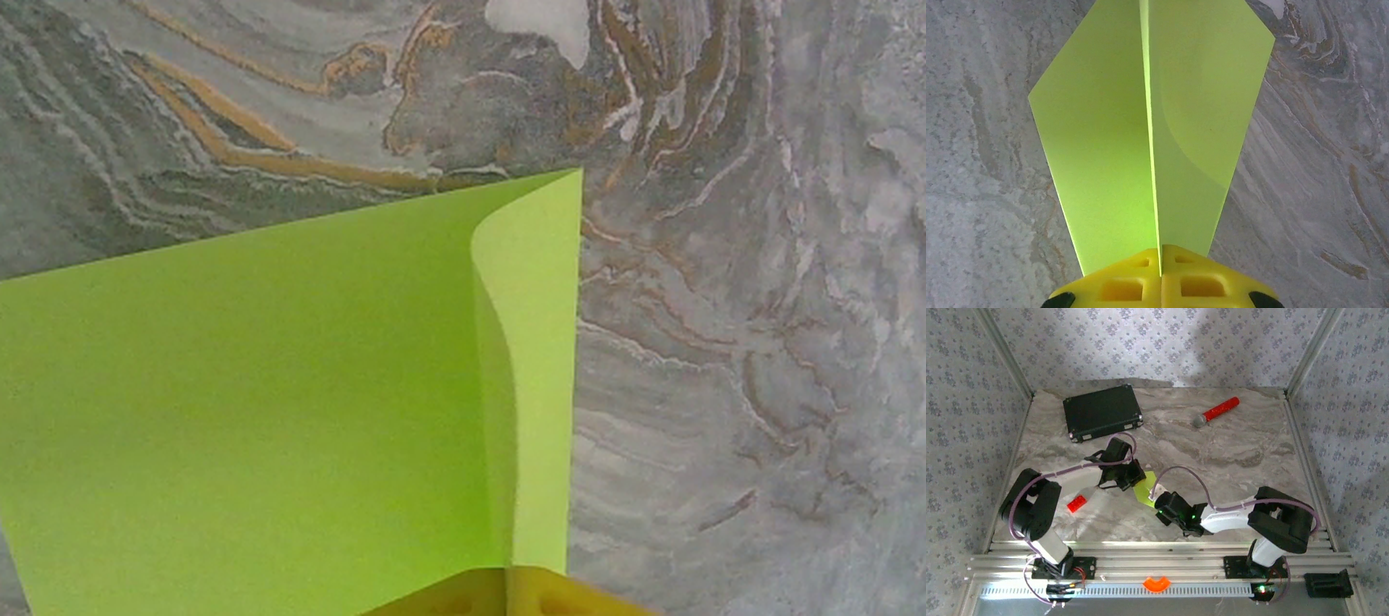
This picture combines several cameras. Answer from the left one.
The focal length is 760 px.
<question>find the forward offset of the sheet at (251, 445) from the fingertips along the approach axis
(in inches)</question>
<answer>~0.7 inches</answer>
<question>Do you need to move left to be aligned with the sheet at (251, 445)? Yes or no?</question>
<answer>yes</answer>
